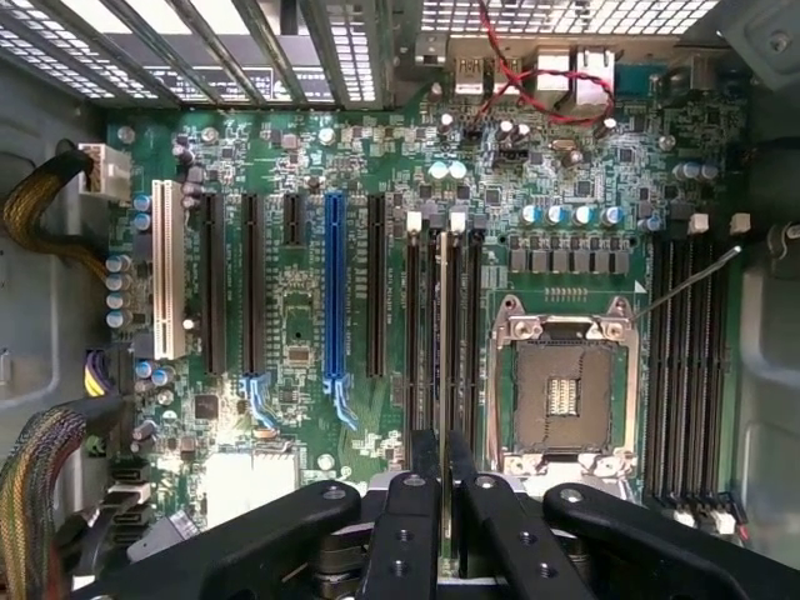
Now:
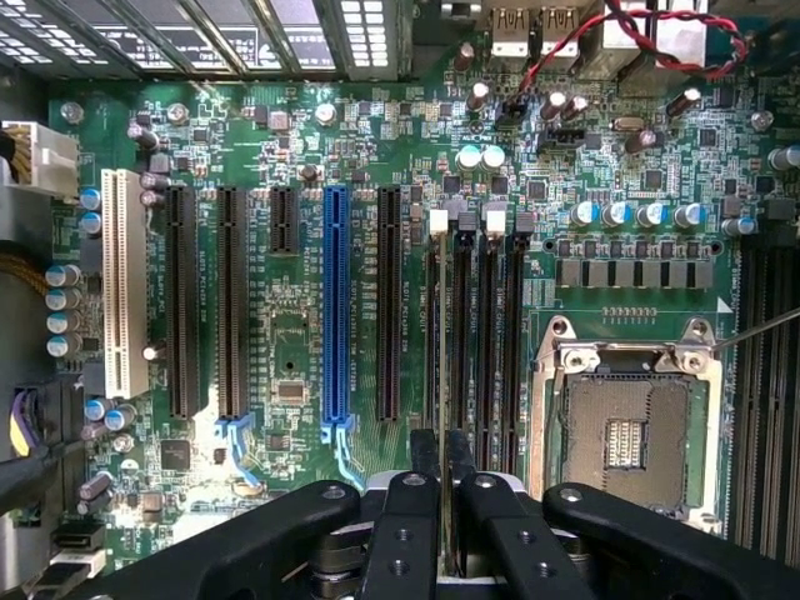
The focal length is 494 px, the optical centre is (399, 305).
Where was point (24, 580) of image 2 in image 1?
[85, 507]
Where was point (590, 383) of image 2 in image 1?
[535, 347]
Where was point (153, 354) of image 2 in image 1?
[191, 325]
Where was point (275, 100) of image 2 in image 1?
[287, 125]
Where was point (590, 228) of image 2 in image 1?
[534, 226]
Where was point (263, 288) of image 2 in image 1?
[277, 273]
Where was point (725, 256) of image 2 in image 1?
[640, 248]
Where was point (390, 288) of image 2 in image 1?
[377, 273]
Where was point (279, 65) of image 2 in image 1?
[289, 98]
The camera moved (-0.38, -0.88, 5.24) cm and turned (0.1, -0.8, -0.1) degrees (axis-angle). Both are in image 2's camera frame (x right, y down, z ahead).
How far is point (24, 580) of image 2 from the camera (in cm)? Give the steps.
Match in image 1: (85, 507)
Lens distortion: small
Without the rotation = (85, 507) rotated by (-0.1, 0.8, 0.1) degrees = (94, 506)
Parallax in y = 506 - 580 = -74 px
Pixels from centre = 506 - 305 = 201 px
Depth = (focal length * move down - pixels from centre * move ahead) / parallax = (494 * (-0.88) - 201 * 5.24) / (-74) = (-434.72 - 1053.24) / (-74) = -1487.96 / (-74) = 20.1 cm
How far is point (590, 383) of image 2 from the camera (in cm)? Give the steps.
Match in image 1: (535, 347)
Lens distortion: small
Without the rotation = (535, 347) rotated by (-0.1, 0.8, 0.1) degrees = (542, 348)
Parallax in x = 542 - 590 = -48 px
Pixels from centre = 542 - 399 = 143 px
Depth = (focal length * move right - pixels from centre * move ahead) / parallax = (494 * (-0.38) - 143 * 5.24) / (-48) = (-187.72 - 749.32) / (-48) = -937.04 / (-48) = 19.5 cm
